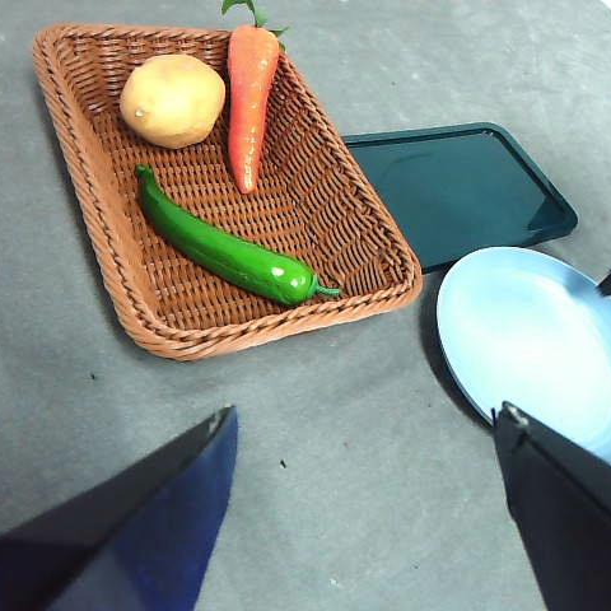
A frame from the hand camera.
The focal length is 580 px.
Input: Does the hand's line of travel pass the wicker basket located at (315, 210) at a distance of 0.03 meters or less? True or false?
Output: false
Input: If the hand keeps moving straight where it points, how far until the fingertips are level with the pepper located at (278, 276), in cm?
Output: 24.1 centimeters along the approach axis.
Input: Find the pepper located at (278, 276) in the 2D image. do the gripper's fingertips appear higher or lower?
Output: The gripper's fingertips are lower in the 2D image.
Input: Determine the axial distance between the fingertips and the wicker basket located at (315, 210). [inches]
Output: Approximately 13.3 inches.
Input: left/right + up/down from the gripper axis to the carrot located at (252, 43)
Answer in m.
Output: It's 0.093 meters left and 0.106 meters up.
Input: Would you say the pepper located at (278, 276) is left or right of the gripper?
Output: Going by the photo, left.
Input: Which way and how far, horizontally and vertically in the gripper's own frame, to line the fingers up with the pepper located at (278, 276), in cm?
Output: You'd move 5.8 centimeters left and 4.1 centimeters down.
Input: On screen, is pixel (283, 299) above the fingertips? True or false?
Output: True.
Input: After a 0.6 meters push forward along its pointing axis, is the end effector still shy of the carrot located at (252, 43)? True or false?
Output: false
